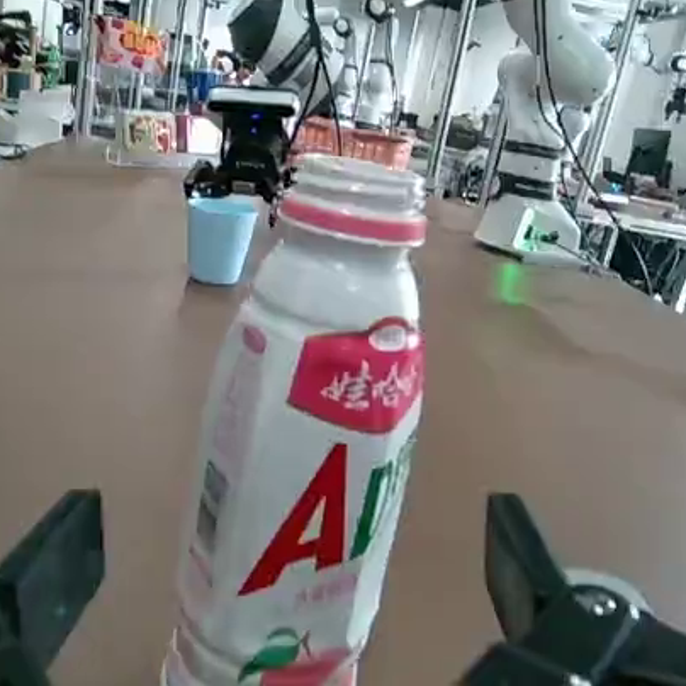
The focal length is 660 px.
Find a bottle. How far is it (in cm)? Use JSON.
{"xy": [306, 433], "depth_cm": 17.3}
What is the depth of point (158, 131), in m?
1.467
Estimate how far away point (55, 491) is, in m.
0.330
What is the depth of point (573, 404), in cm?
57.6
